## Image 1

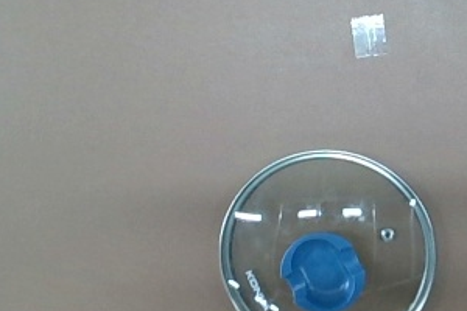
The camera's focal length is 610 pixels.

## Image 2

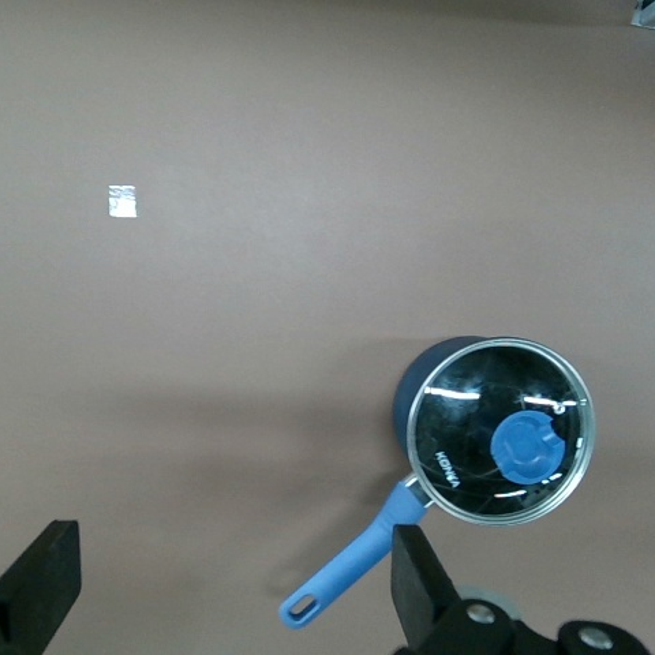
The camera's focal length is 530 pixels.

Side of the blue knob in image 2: right.
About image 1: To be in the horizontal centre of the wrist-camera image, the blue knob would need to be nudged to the left.
